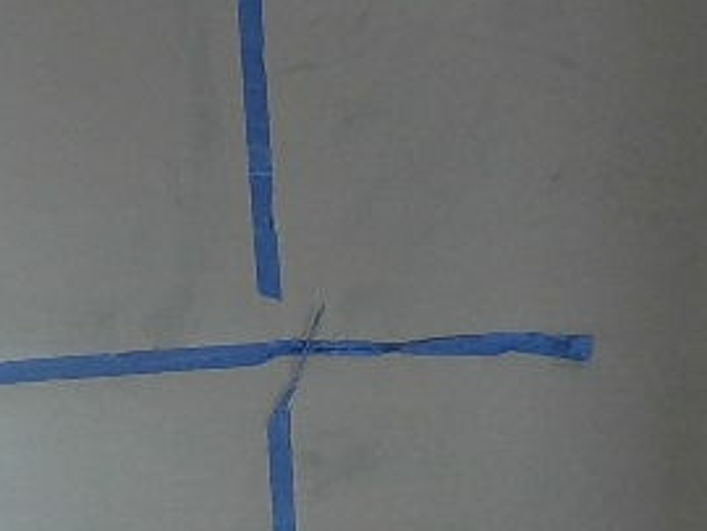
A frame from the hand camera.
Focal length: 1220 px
- the point at (x=655, y=459) camera distance: 21.4in
- the point at (x=566, y=385) z distance from camera: 21.2in
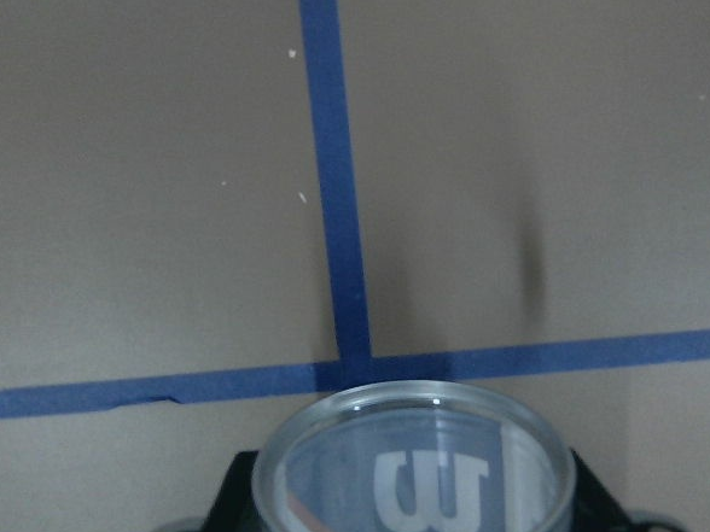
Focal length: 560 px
- the point at (x=694, y=198) camera distance: 6.6in
- the point at (x=297, y=162) z distance from camera: 6.5in
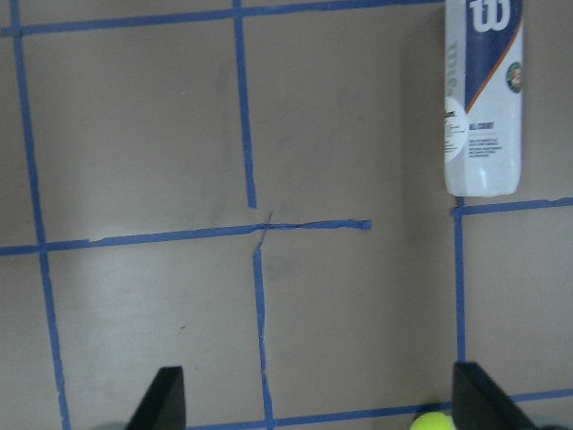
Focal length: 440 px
- the point at (x=313, y=393) camera distance: 21.0in
- the point at (x=231, y=185) z distance from camera: 19.8in
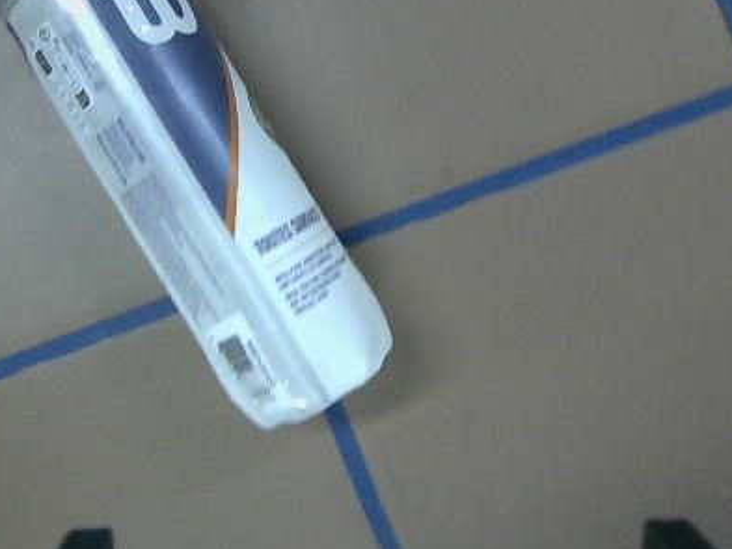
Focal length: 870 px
- the point at (x=8, y=248) camera distance: 15.9in
- the point at (x=17, y=482) z distance from camera: 16.4in
